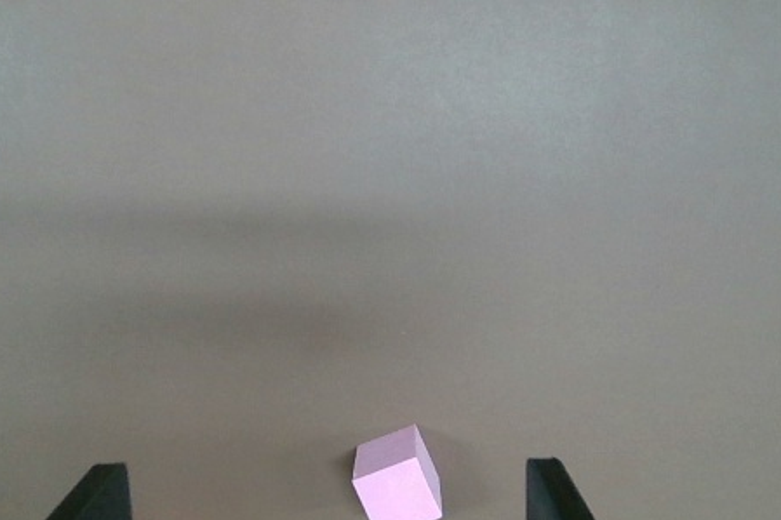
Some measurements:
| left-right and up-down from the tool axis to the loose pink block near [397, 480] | right by 34 millimeters and down by 203 millimeters |
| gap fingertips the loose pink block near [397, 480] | 434 millimeters |
